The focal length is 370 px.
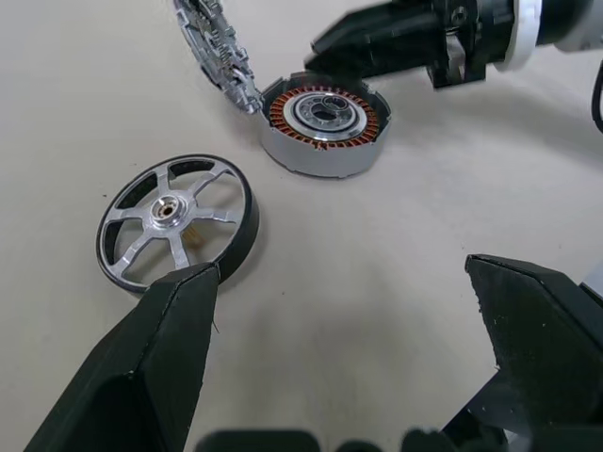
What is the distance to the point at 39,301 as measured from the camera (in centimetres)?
17.7

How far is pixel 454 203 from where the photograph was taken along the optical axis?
0.816 ft

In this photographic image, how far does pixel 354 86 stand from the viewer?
25.6cm

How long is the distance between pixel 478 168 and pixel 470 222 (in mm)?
55

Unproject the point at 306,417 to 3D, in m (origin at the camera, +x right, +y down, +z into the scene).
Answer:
(0.001, 0.081, 0.161)

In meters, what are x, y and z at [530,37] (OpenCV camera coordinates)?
(0.111, -0.094, 0.182)

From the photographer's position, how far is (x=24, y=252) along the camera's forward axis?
7.53 inches

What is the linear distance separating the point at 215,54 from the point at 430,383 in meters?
0.201

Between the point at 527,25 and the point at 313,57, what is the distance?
10.5 cm

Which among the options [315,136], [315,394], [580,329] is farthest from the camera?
[315,136]

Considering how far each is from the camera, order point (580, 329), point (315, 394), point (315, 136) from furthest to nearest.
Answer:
point (315, 136) → point (315, 394) → point (580, 329)

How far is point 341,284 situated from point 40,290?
0.149 metres

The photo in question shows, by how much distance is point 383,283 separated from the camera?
8.04 inches

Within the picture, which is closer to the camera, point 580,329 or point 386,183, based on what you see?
point 580,329

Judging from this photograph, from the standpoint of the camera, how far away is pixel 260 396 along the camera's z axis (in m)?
0.163

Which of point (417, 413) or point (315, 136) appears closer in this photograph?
point (417, 413)

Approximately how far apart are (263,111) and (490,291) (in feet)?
0.632

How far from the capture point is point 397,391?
172 mm

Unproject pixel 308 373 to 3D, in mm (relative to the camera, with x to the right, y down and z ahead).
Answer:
(2, 66, 171)

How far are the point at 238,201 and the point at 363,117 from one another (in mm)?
100

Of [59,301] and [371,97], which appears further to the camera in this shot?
[371,97]

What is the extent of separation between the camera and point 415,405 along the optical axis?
0.169m

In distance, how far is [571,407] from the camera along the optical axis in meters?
0.065
